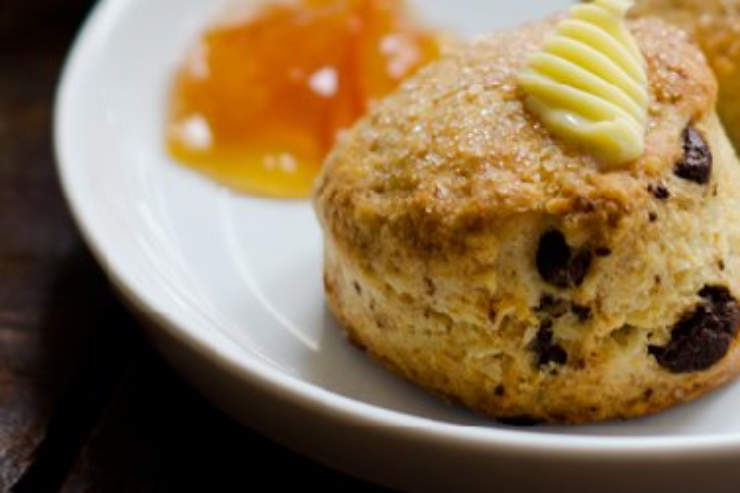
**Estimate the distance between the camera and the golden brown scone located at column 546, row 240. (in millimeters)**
330

